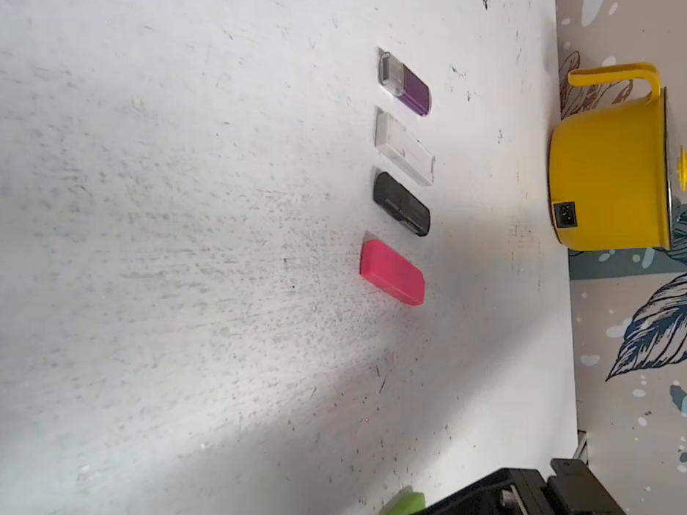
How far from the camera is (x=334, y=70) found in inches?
9.51

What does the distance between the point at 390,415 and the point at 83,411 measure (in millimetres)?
162

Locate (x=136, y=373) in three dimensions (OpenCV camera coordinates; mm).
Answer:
(-60, 33, 146)

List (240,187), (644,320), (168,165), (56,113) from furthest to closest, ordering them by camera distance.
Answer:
(644,320) > (240,187) > (168,165) > (56,113)

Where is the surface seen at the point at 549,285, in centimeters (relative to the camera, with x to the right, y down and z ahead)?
(24.4, 3.2, 56.8)

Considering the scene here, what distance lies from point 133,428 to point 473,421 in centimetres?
27.1

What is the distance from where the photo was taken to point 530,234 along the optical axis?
1.676 feet

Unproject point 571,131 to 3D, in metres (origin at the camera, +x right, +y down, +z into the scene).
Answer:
(0.269, -0.136, 0.579)

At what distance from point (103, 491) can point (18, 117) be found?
0.093 m

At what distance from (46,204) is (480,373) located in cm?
31.4

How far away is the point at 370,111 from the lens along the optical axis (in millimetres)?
265

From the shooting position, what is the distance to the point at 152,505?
145 millimetres

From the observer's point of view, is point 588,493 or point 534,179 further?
point 534,179

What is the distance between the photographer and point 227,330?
0.175 meters

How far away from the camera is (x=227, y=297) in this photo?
17.6cm

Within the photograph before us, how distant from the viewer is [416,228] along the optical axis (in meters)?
0.288

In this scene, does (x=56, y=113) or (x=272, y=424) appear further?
(x=272, y=424)

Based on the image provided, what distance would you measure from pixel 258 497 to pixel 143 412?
5.8 cm

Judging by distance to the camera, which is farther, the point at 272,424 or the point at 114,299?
the point at 272,424

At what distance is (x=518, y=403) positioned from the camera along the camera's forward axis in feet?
1.454

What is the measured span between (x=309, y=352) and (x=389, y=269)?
0.067m

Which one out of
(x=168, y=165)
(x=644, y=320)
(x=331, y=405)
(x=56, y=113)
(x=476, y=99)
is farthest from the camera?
(x=644, y=320)

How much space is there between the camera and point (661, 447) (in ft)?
2.123
